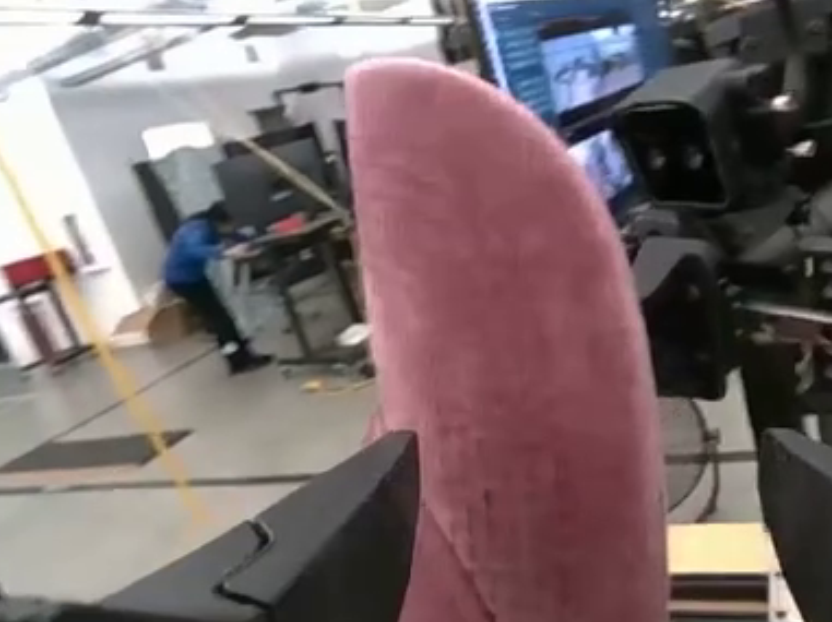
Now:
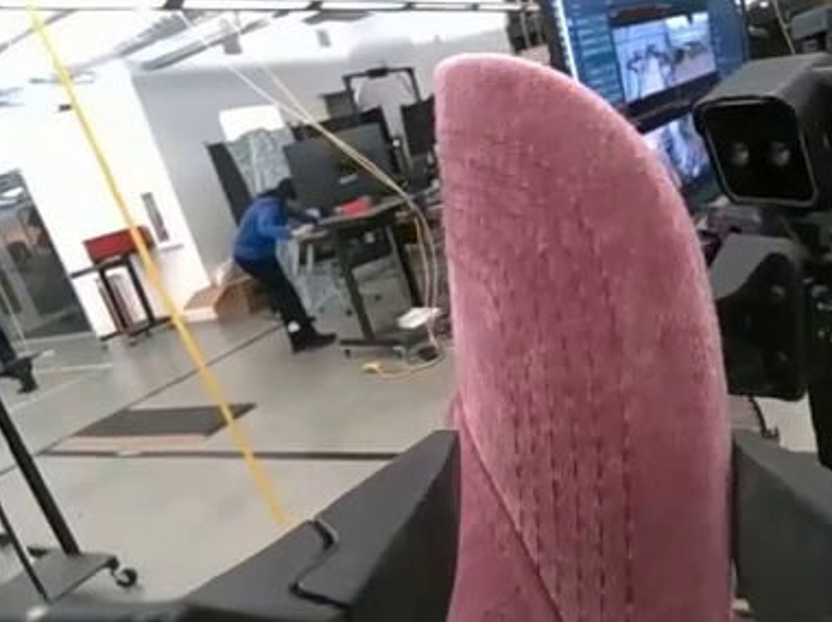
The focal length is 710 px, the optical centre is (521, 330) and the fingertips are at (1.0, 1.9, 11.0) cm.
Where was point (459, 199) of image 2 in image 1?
[376, 208]
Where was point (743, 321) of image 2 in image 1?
[663, 322]
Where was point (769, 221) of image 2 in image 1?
[687, 224]
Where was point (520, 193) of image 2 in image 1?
[440, 200]
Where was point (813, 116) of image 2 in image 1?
[722, 120]
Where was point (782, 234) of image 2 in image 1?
[699, 236]
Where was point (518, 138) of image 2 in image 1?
[436, 145]
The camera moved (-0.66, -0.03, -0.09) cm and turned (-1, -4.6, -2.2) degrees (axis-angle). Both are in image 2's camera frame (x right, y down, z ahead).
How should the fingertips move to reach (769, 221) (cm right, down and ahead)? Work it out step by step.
Same point in image 1: (687, 224)
Lens distortion: small, but the shift is too small to rely on once the turn is undone
Depth by eye: about 27.3 cm
Right of the camera = (x - centre x) * depth / focal length = (769 - 521) * 27.3 / 710 = 9.5 cm
Down from the camera = (y - centre y) * depth / focal length = (221 - 330) * 27.3 / 710 = -4.2 cm
Offset = (right, down, depth) - fingertips = (9.5, -4.2, 27.3) - (1.0, 1.9, 11.0) = (8.5, -6.1, 16.3) cm
Between the fingers? no
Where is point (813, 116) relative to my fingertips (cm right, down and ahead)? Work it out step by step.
Same point in image 1: (722, 120)
Lens distortion: small, but the shift is too small to rely on once the turn is undone
Depth by eye: about 25.1 cm
Right of the camera = (x - centre x) * depth / focal length = (813 - 521) * 25.1 / 710 = 10.3 cm
Down from the camera = (y - centre y) * depth / focal length = (116 - 330) * 25.1 / 710 = -7.6 cm
Offset = (right, down, depth) - fingertips = (10.3, -7.6, 25.1) - (1.0, 1.9, 11.0) = (9.3, -9.5, 14.1) cm
Between the fingers? no
